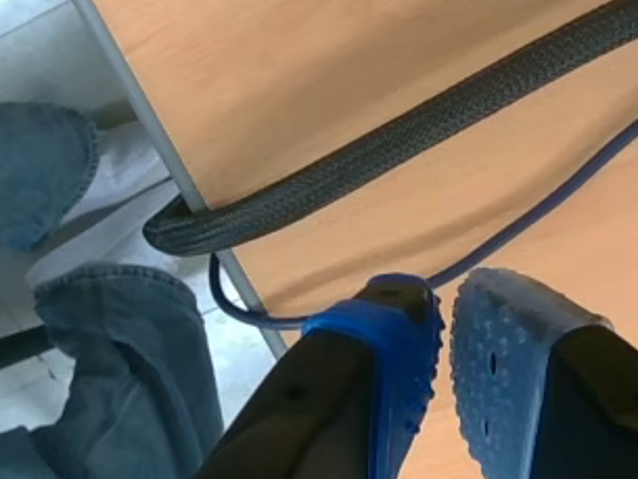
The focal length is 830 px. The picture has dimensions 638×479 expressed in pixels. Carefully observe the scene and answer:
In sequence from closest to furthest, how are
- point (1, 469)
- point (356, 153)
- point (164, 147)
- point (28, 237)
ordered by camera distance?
point (356, 153) < point (164, 147) < point (1, 469) < point (28, 237)

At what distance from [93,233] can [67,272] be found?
0.194ft

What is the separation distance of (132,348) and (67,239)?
0.655 ft

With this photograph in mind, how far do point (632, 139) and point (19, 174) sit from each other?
0.754 metres

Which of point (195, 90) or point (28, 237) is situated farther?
point (28, 237)

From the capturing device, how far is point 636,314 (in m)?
0.332

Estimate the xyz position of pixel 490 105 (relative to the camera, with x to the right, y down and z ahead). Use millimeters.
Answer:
(58, -45, 276)

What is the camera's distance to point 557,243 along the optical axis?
322 millimetres

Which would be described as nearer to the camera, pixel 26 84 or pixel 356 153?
pixel 356 153

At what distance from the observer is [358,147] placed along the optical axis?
0.942ft

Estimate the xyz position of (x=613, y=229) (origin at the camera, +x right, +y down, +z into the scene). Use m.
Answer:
(0.116, -0.004, 0.317)

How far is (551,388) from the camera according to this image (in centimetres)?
9.7

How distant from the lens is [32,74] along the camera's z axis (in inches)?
42.78

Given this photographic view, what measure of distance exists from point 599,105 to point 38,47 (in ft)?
3.013

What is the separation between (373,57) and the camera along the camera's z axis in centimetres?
29.8

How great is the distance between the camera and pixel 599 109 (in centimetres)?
29.9

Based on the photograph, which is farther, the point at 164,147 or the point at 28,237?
the point at 28,237

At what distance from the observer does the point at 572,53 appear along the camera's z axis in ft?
0.875

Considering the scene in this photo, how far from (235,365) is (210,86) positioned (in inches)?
39.04

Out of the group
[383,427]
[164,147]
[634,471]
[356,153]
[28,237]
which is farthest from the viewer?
[28,237]

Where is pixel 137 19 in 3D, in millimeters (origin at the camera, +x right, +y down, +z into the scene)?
(-64, -78, 300)

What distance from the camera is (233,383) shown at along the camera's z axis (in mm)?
1278

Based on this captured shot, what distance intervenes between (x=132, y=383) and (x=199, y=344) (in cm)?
12.1
